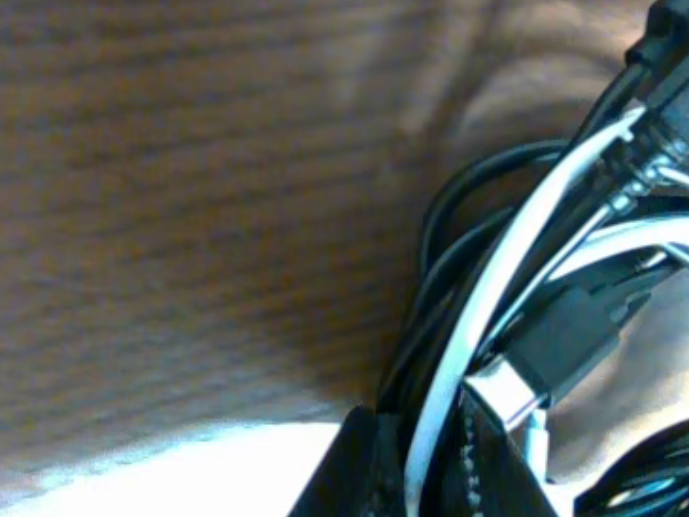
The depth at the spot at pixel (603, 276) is 9.1 cm.
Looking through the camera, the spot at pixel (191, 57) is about 7.7 cm away.
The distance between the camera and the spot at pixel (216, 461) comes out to 10.1 cm.
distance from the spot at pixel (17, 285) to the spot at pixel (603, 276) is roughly 8.0 cm
